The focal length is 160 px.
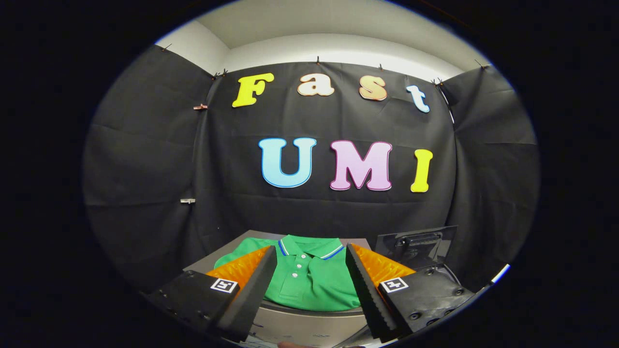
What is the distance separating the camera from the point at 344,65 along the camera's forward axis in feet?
2.813

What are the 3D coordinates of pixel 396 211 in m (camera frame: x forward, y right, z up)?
(0.863, 0.517, -0.221)

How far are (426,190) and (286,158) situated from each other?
93.3cm

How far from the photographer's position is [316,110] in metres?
0.876

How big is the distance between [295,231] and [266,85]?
1.121 m

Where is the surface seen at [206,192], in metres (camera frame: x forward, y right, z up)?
(0.900, -0.719, -0.093)

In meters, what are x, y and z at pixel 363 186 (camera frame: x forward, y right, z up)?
(0.871, 0.294, -0.037)

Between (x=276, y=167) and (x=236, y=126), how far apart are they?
1.408 feet

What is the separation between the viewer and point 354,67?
0.858m

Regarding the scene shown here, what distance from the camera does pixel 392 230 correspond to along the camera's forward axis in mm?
862

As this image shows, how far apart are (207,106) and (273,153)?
747mm

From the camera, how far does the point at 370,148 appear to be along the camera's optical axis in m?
0.867

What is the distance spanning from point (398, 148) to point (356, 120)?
328 millimetres

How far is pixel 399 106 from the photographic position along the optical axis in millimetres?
857

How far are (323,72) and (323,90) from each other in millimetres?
196

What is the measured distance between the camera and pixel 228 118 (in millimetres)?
886

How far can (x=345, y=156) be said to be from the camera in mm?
874

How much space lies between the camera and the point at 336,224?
87.8cm
